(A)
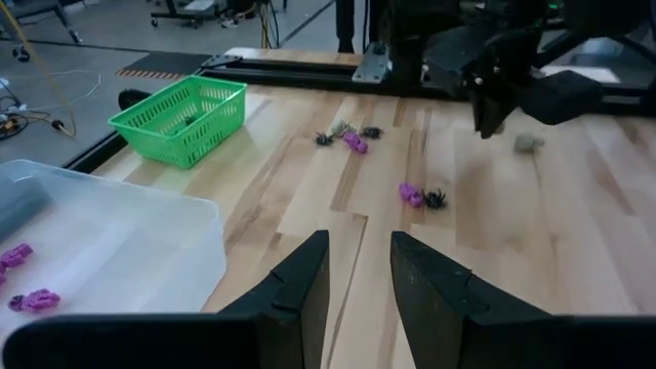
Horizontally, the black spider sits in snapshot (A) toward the right.
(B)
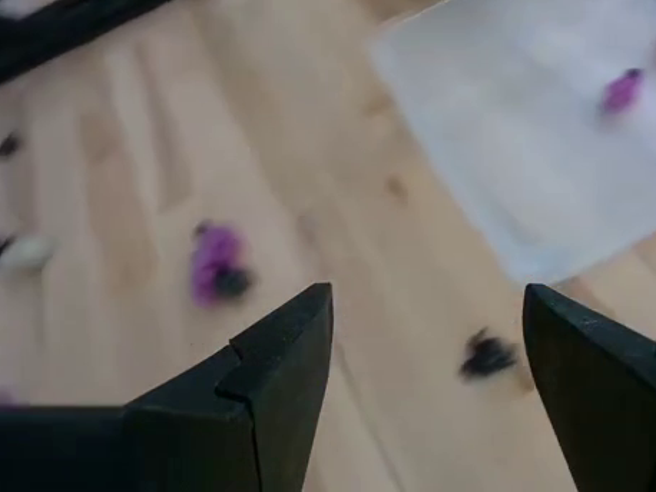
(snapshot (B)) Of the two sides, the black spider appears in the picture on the right.
